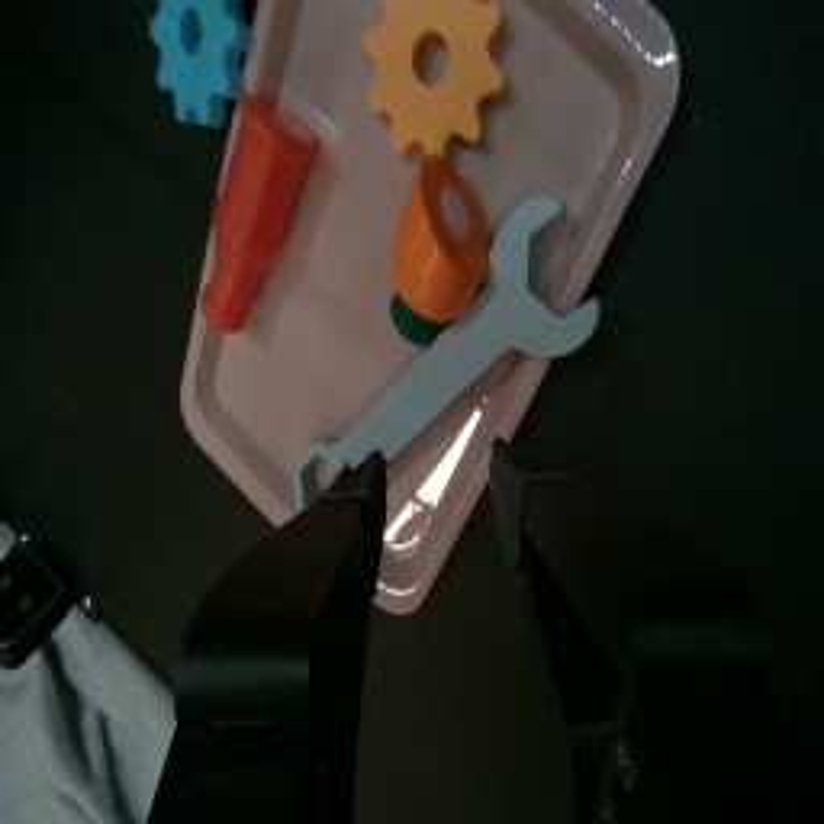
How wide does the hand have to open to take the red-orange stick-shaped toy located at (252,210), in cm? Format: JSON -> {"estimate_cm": 3}
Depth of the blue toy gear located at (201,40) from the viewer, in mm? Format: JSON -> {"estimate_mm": 205}
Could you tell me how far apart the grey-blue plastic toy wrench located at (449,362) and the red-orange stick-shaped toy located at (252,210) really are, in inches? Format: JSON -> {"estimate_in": 4}
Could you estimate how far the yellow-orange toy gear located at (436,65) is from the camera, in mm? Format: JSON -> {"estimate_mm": 188}
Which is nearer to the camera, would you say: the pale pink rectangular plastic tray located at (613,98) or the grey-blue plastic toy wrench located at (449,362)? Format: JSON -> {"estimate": "pale pink rectangular plastic tray"}
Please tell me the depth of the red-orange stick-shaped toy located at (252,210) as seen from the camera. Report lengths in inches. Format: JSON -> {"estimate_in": 8}
